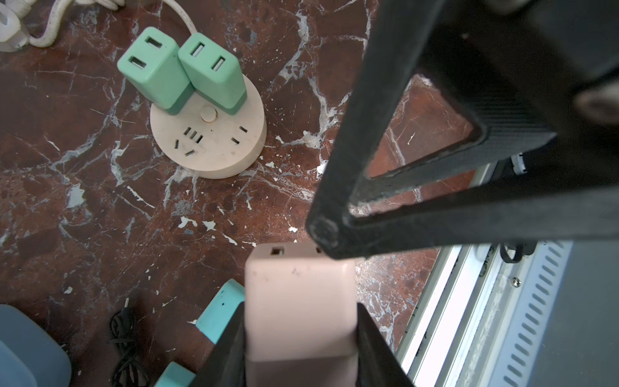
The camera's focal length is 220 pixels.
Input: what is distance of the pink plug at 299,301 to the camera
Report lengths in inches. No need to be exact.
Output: 3
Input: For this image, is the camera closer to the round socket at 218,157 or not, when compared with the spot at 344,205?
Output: No
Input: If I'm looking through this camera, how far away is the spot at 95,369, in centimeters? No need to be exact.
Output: 18
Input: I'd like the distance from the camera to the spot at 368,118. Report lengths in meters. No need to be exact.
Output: 0.05
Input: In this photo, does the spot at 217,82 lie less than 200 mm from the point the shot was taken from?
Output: Yes
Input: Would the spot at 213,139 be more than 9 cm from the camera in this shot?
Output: Yes
